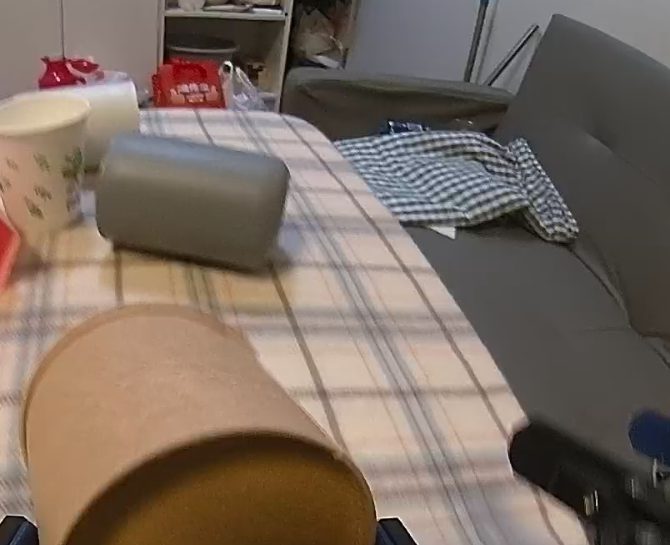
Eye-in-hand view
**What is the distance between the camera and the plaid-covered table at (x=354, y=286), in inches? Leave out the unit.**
12.8

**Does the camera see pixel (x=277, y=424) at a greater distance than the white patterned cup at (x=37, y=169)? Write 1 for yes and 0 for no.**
0

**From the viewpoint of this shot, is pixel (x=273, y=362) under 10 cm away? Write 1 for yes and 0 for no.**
0

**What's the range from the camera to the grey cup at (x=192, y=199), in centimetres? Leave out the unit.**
27.3

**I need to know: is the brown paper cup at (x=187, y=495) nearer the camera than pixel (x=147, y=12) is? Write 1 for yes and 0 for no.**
1

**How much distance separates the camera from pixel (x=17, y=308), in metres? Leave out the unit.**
0.242

